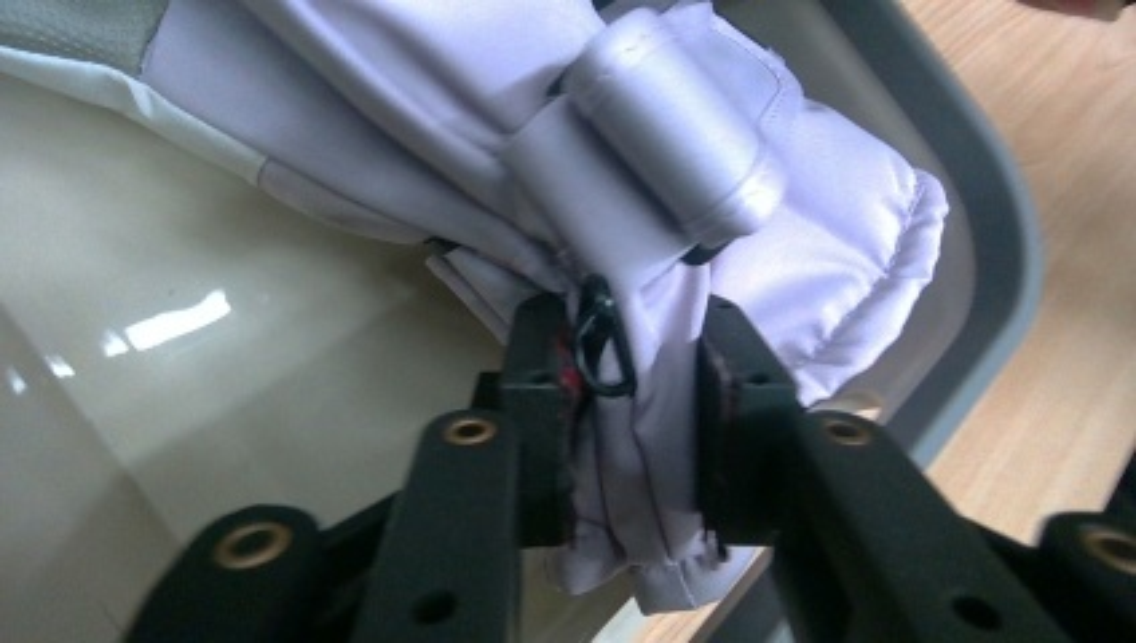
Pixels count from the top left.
Based on the photo, the length of the small clip near (598,320) is estimated at 1.7 cm.
